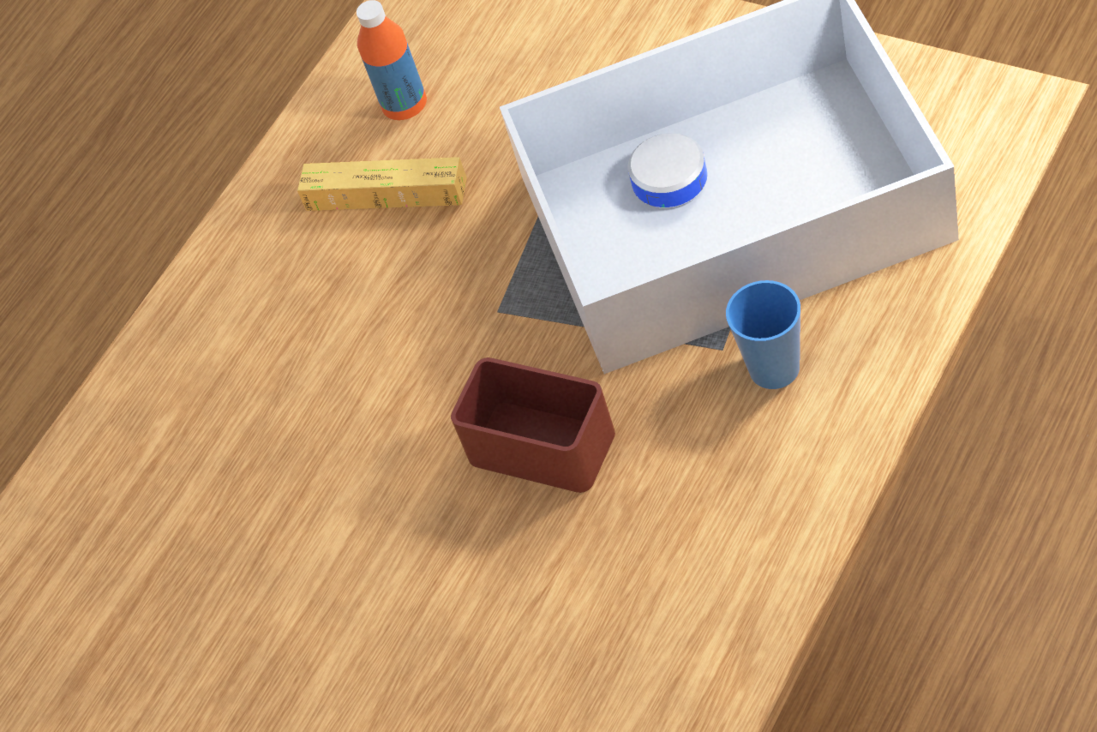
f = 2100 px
the bottle at pixel 389,63 depth estimate: 2.40 m
the point at 884,422 camera range: 2.10 m
distance the bin at pixel 534,424 to the cup at pixel 767,332: 0.26 m
estimated depth of the bin at pixel 534,424: 2.18 m
